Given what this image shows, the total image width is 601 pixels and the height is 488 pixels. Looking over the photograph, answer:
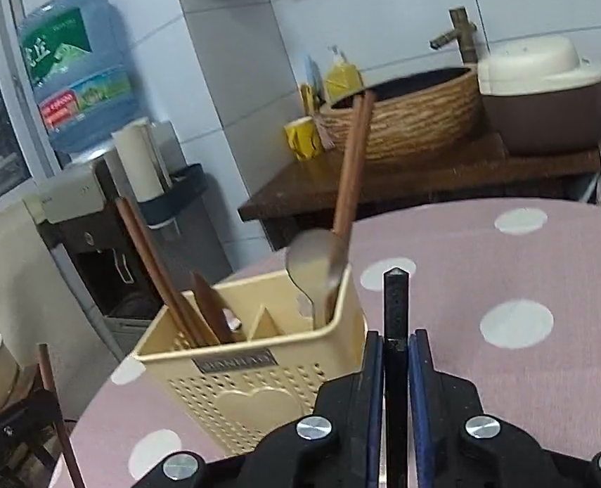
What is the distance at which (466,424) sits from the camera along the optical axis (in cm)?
7.7

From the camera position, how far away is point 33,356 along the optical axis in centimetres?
97.2

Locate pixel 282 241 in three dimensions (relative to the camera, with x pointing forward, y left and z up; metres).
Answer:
(1.118, 0.048, 0.006)

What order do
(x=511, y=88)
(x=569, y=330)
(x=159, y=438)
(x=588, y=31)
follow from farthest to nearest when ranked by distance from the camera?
(x=588, y=31), (x=511, y=88), (x=159, y=438), (x=569, y=330)

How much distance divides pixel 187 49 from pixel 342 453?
1.031 meters

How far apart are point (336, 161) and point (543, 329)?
79.5 cm

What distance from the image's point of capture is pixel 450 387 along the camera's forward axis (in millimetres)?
94

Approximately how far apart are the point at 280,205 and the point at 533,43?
2.060ft

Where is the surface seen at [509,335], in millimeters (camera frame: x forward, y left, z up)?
(351, -186, -85)

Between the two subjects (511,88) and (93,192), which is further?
(93,192)

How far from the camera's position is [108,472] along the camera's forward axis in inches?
15.23

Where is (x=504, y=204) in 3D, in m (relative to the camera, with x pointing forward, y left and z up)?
(0.565, -0.288, 0.057)

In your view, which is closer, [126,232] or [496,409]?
[496,409]

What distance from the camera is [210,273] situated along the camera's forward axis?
1.165 meters

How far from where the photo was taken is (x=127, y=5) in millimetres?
941

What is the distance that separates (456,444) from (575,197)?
2.513 ft

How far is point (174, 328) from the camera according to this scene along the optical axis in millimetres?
302

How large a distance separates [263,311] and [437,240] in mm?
331

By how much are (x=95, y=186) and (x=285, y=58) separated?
0.699 meters

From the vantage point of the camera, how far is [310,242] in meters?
0.256

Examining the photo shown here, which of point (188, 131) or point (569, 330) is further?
point (188, 131)

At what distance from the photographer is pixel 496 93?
0.636 m

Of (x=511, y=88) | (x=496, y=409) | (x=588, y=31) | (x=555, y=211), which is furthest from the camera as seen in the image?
(x=588, y=31)
